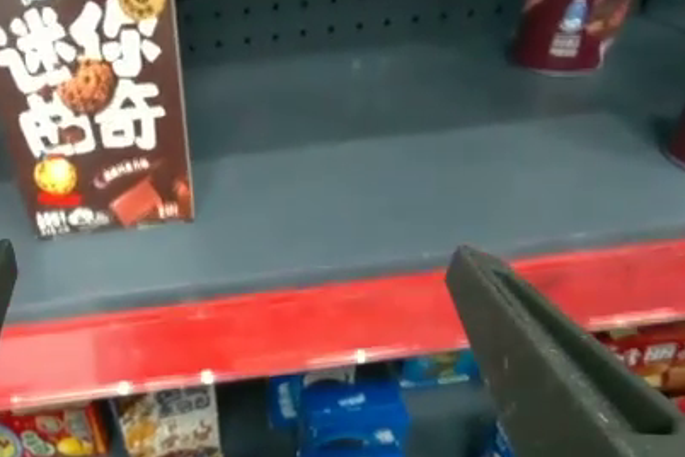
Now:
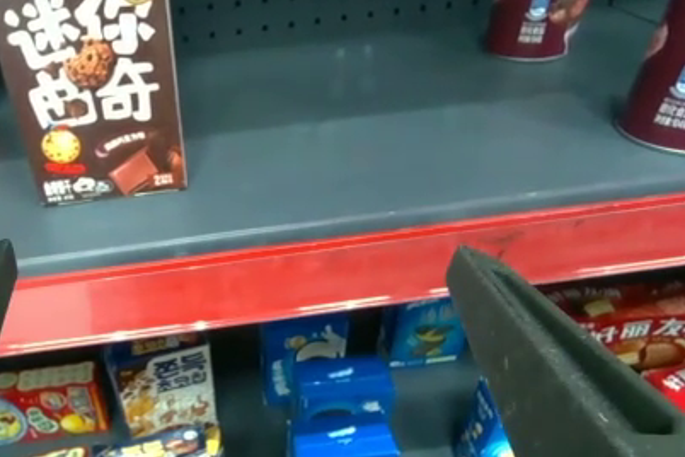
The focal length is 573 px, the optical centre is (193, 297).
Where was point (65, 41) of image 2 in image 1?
[59, 62]
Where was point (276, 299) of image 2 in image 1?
[294, 347]
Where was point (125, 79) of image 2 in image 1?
[127, 103]
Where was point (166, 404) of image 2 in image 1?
[167, 429]
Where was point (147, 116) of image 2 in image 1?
[151, 144]
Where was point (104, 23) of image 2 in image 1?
[104, 41]
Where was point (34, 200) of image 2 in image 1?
[27, 232]
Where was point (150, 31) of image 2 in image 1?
[156, 51]
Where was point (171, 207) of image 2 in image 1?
[177, 242]
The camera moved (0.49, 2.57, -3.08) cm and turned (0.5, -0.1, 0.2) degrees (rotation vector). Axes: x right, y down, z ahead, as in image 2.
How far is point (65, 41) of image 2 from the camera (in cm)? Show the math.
Same point in image 1: (59, 62)
Lens distortion: small
Without the rotation = (59, 62) rotated by (-0.5, 0.1, -0.2) degrees = (60, 68)
Disparity in y = 68 − 41 = 27 px
Pixels from centre = 68 − 297 = -229 px
Depth = (focal length × move down − pixels from centre × move ahead) ÷ disparity = (573 × 2.57 − (-229) × (-3.08)) ÷ 27 = (1472.61 − 705.32) ÷ 27 = 767.29 ÷ 27 = 28.4 cm
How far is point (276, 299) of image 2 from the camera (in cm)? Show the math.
Same point in image 1: (294, 347)
Lens distortion: small
Without the rotation = (294, 347) rotated by (-0.5, 0.1, -0.2) degrees = (295, 352)
Disparity in y = 352 − 299 = 53 px
Pixels from centre = 352 − 297 = 55 px
Depth = (focal length × move down − pixels from centre × move ahead) ÷ disparity = (573 × 2.57 − 55 × (-3.08)) ÷ 53 = (1472.61 − (-169.4)) ÷ 53 = 1642.01 ÷ 53 = 31.0 cm
